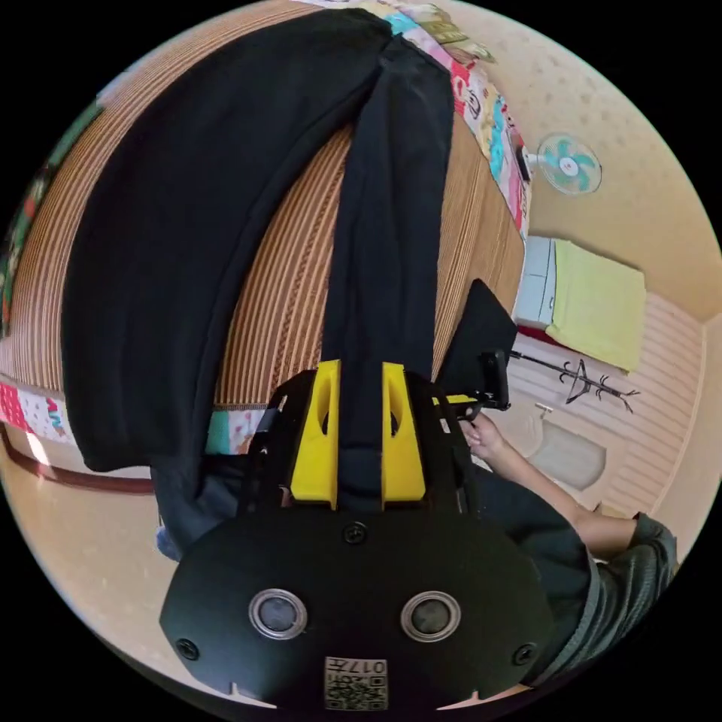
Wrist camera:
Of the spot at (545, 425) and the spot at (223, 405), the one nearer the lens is the spot at (223, 405).
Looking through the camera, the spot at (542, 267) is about 1.35m away.
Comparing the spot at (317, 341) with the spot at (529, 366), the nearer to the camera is the spot at (317, 341).
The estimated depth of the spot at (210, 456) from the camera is 0.22m.
